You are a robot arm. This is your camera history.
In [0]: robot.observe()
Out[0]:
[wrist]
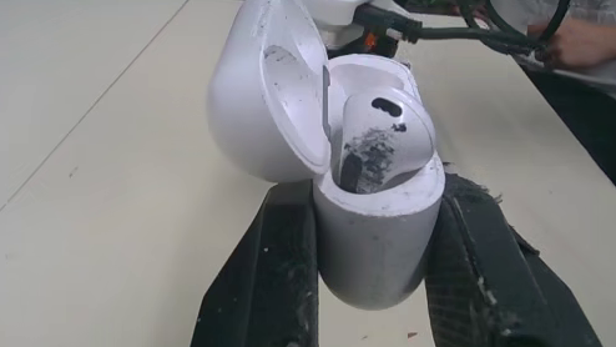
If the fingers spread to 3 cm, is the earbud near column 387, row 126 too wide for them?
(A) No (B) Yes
(A) No

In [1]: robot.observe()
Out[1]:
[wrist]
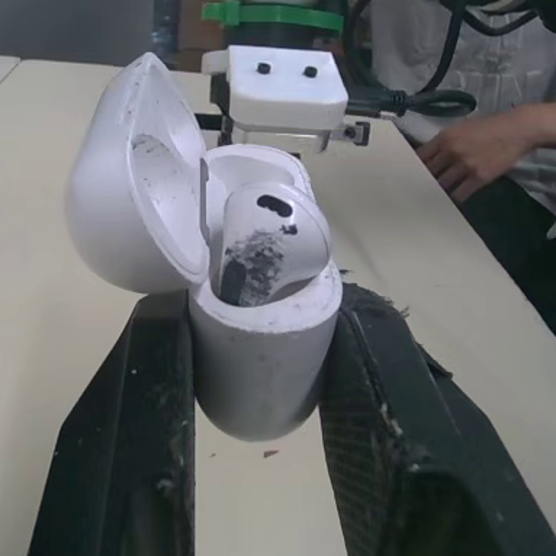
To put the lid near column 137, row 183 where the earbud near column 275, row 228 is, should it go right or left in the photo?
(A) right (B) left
(A) right

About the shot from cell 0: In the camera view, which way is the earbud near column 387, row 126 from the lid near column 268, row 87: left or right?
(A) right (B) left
(A) right

